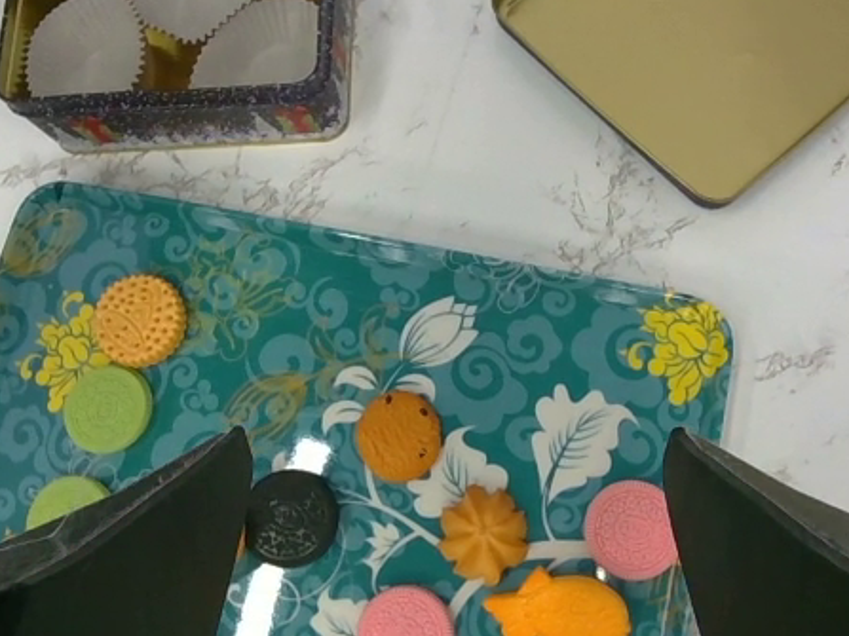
[request] Suppose you stand behind the camera facing the same way. Which shoulder, right or left, is the teal tray at (561, 380) closer to?
[reply] right
[request] If the camera turned toward the teal tray at (561, 380) and badly overshot, from which edge of the view would the teal tray at (561, 380) leave, left or right?
[reply] left
[request] Turning the camera which way, right or left, would fail to move the gold tin at (713, 19) toward the centre of the frame?
[reply] left
[request] Which side edge of the image, left or right, would the gold tin at (713, 19) reach if pushed sideways along the longest route out?
[reply] left
